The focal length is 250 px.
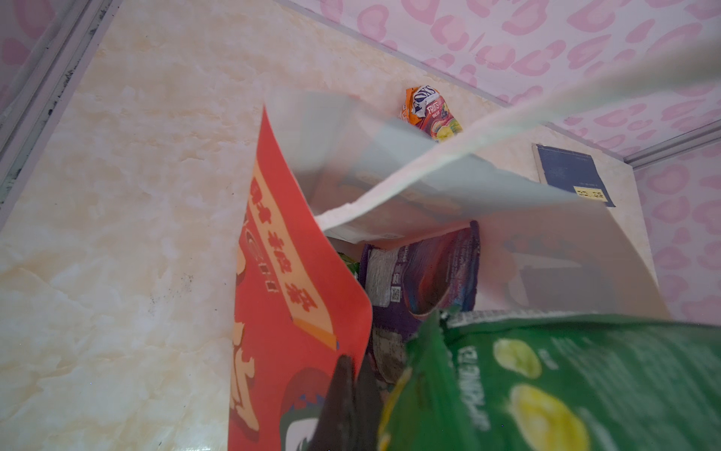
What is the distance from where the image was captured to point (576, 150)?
1.971 feet

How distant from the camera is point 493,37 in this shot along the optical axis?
46.1 centimetres

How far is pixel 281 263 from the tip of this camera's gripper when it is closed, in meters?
0.048

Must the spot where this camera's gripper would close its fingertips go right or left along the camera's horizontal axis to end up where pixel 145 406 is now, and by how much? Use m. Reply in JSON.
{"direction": "left", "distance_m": 0.202}

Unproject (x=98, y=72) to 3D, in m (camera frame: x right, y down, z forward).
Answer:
(-0.307, -0.173, 0.305)

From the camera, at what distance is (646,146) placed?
655mm

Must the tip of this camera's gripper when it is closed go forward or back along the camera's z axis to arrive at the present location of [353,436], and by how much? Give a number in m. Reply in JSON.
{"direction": "back", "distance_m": 0.033}

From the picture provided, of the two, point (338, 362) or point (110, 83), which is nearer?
point (338, 362)

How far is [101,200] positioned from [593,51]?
792mm

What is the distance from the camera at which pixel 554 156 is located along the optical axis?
21.59 inches

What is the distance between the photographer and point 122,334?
0.254 metres

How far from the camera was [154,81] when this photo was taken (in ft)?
1.059

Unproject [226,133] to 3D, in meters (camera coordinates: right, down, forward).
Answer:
(-0.168, -0.113, 0.337)

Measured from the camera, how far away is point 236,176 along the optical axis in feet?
1.075

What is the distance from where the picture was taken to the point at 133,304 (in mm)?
262

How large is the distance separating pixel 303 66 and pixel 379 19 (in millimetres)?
178

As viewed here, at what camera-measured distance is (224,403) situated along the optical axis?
0.268 metres

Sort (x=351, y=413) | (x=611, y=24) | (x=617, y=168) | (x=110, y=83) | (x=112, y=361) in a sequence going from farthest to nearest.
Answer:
(x=617, y=168) → (x=611, y=24) → (x=110, y=83) → (x=112, y=361) → (x=351, y=413)

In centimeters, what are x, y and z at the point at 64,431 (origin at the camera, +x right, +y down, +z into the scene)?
(-25.9, 17.4, 22.5)

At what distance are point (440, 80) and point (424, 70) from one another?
0.128ft

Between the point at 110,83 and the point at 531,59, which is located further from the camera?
the point at 531,59

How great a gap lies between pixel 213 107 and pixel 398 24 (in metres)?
0.356

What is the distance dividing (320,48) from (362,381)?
0.474 m

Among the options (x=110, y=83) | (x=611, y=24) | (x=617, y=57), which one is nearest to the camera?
(x=110, y=83)

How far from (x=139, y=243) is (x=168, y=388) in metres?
0.146

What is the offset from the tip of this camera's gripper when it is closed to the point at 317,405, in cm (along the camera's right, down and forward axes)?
(-1.3, 1.7, 0.7)

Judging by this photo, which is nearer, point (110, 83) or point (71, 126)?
point (71, 126)
